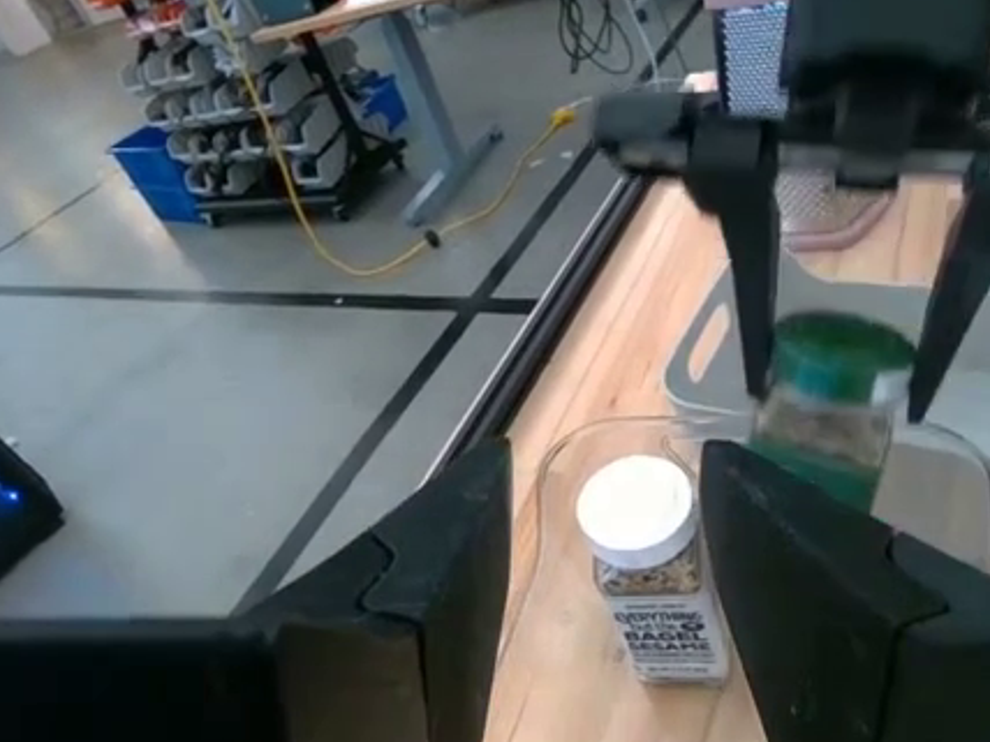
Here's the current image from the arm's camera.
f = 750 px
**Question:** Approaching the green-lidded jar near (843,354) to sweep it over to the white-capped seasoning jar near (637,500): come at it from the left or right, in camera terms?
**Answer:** Right.

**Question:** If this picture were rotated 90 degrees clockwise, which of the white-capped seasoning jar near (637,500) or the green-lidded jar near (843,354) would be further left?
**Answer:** The white-capped seasoning jar.

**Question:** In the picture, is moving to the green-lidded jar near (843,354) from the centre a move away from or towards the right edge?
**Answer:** Towards.

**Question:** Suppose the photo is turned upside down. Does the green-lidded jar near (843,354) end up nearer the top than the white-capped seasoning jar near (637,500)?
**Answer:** No.

